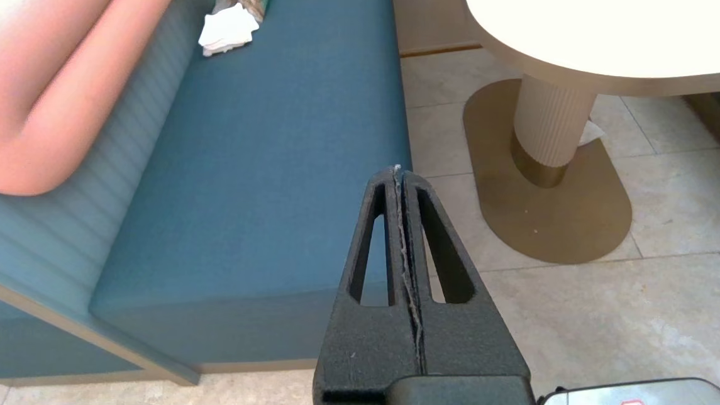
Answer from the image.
The surface at (449, 11) or the surface at (102, 328), farther from camera?

The surface at (449, 11).

How far away from the viewer does the surface at (481, 69) sit? Report lengths in centimeters.

147.1 centimeters.

Note to self: check how much farther the surface at (485, 72) is from the camera than the surface at (155, 209). Report lengths in centimeters.

76.4 centimeters.

Now find how far the surface at (548, 171) is from the surface at (102, 328). Report lengths in centimeters.

106.3 centimeters.

